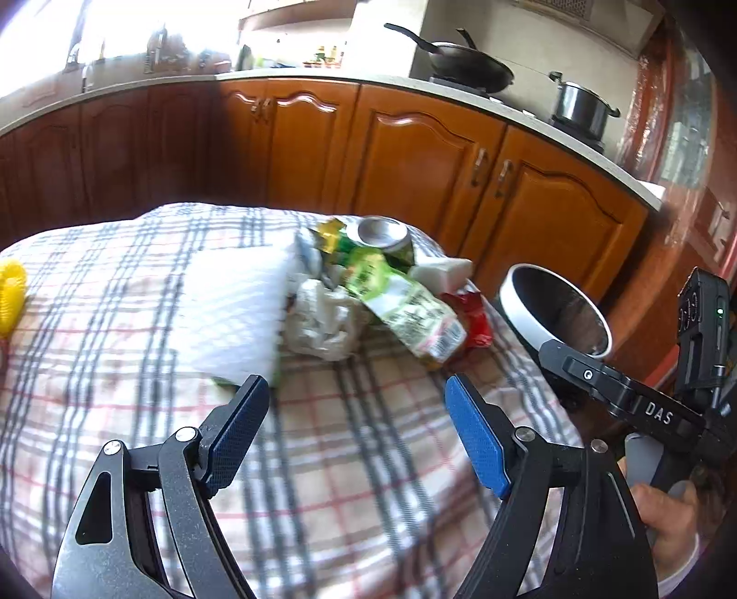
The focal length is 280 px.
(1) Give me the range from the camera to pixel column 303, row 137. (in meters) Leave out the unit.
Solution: 0.900
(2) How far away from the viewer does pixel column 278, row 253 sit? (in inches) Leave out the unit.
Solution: 6.2
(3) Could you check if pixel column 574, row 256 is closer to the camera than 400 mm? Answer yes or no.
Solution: No.
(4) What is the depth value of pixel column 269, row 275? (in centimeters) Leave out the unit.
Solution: 14.4
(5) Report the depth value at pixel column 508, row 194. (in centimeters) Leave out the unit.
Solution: 63.4
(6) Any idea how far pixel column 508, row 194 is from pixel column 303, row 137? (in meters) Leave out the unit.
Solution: 0.723
